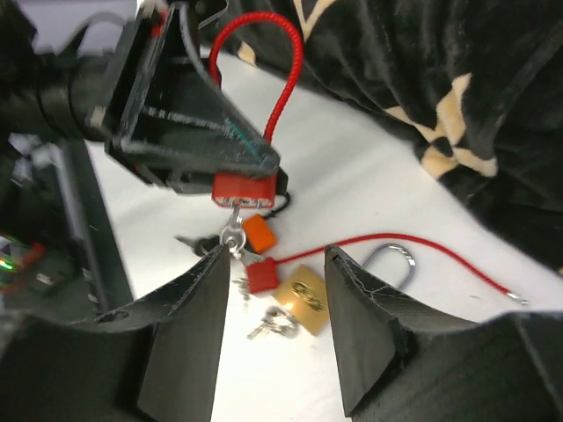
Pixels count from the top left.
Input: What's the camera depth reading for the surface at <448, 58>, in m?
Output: Its depth is about 0.286m.
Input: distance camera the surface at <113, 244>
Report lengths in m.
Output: 0.427m or so.
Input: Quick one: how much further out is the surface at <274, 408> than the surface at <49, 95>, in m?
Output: Just about 0.106m.
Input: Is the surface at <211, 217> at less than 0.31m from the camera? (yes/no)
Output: no
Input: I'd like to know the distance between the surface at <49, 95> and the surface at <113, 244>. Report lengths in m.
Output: Roughly 0.256m in a straight line.
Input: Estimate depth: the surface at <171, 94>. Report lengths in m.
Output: I'd say 0.199m.
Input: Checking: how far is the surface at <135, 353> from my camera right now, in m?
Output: Roughly 0.048m.
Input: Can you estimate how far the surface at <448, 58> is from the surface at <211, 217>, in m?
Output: roughly 0.290m
